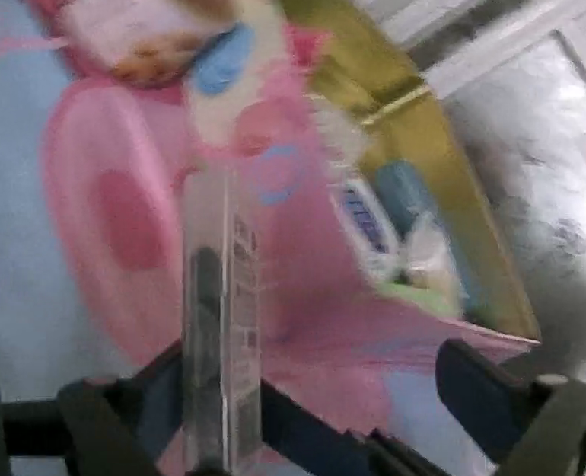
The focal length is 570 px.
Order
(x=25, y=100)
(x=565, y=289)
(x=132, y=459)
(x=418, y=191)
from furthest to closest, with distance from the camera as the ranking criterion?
(x=565, y=289), (x=418, y=191), (x=25, y=100), (x=132, y=459)

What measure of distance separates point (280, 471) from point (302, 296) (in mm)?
72

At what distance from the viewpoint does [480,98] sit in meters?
0.590

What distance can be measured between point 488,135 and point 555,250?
147 mm

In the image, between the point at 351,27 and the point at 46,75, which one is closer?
the point at 46,75

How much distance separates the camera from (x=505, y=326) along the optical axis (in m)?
0.428

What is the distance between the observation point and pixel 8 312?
0.493 ft

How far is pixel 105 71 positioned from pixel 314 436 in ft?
0.612

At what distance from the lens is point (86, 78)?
0.229 meters

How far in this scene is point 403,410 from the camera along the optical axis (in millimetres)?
318

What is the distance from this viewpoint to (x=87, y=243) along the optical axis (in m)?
0.189

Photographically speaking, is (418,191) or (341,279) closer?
(341,279)

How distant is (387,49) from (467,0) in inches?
7.91

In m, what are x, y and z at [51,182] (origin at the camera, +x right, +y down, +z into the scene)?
(-0.088, -0.019, 0.188)

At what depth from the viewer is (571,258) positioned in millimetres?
536

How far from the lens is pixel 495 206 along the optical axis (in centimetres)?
58.0

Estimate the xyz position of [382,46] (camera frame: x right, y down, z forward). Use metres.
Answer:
(0.085, -0.183, 0.508)

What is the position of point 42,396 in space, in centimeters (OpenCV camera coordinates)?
(-7.3, 4.6, 14.6)

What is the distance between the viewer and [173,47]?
0.848ft

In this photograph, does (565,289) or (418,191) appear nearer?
(418,191)

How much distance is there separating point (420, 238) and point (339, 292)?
195 millimetres

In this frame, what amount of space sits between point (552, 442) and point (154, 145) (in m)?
0.216

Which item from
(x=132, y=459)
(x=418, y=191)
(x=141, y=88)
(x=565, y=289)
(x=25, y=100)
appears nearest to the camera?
(x=132, y=459)
